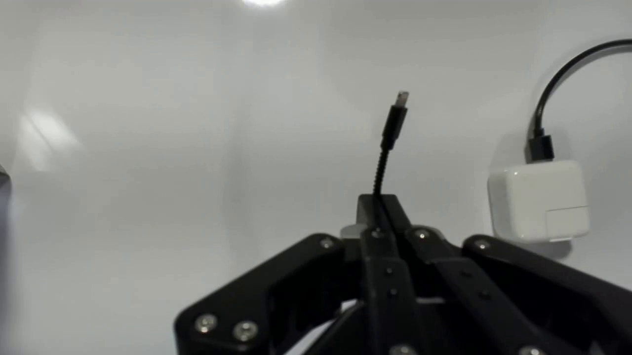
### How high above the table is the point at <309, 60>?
0.00m

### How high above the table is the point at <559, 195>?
0.03m

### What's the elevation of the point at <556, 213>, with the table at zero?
0.03m

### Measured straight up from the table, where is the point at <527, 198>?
0.03m

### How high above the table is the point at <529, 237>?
0.03m

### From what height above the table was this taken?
0.24m

